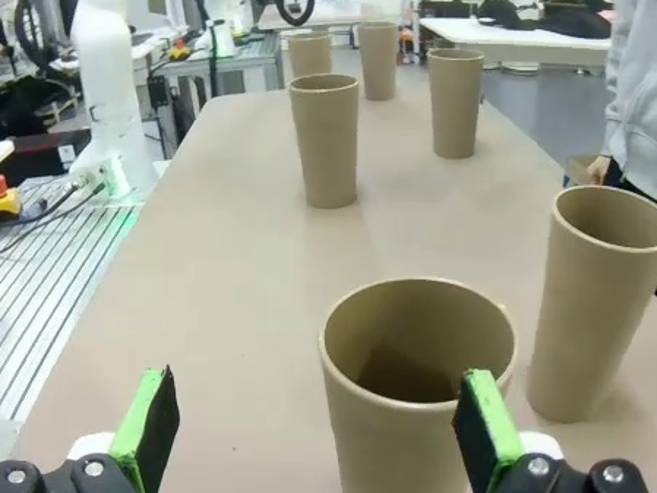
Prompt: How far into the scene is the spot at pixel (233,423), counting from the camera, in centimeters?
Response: Close to 38.3 centimeters.

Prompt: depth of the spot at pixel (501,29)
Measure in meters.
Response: Estimated at 1.974 meters.

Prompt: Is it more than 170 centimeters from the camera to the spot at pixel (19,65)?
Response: Yes.

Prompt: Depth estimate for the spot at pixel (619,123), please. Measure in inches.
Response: 30.5 inches, roughly.

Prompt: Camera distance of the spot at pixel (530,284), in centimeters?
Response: Approximately 51.8 centimeters.

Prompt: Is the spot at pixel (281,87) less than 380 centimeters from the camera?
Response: Yes.

